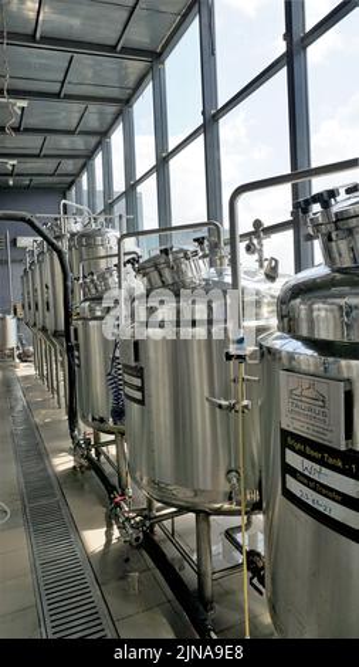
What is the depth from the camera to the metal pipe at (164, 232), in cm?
159.0
